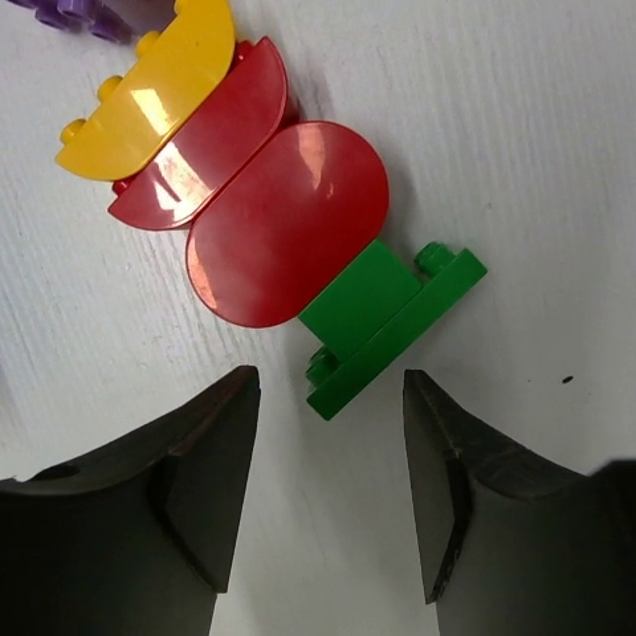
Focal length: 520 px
Relative to the yellow-orange lego located at x=186, y=60, is steering to the left a move away from or toward it? Return JSON.

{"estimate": "toward"}

With x increasing rightward in the image, would sorting the list [the yellow-orange lego located at x=186, y=60, the green brick located at x=376, y=285] by ascending x leave it unchanged? Return JSON.

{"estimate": "yes"}

If this photo were flipped upside down, would the green brick located at x=376, y=285 appear below the yellow-orange lego located at x=186, y=60? Return JSON.

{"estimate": "no"}

